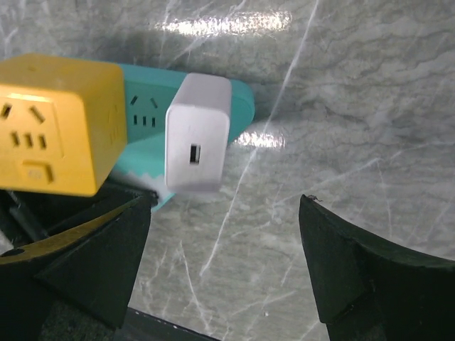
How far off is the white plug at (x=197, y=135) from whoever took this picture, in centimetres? 13.8 cm
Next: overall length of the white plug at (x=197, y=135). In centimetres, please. 7.1 cm
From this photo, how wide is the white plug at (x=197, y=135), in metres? 0.031 m
